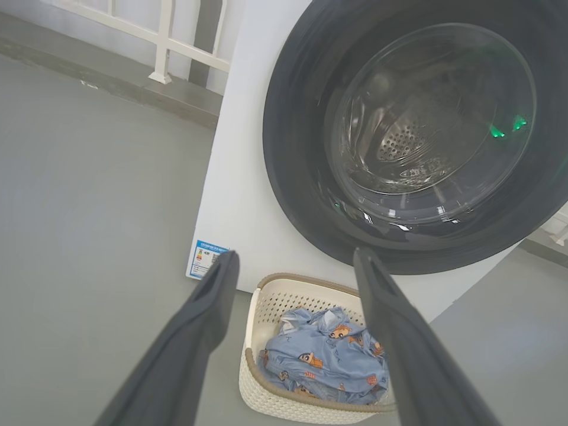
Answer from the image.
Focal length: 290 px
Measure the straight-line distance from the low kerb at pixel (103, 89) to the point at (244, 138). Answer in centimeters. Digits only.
95.2
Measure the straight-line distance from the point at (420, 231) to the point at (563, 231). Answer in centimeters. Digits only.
148.0
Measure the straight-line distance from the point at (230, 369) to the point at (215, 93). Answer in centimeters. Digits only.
102.4
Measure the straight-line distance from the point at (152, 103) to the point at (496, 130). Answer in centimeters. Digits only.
108.2
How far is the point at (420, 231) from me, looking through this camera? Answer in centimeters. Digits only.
48.2
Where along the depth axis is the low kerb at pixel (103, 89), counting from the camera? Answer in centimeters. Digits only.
107.3
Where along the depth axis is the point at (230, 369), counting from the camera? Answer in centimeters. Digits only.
51.5
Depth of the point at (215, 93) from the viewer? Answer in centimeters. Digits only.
119.0
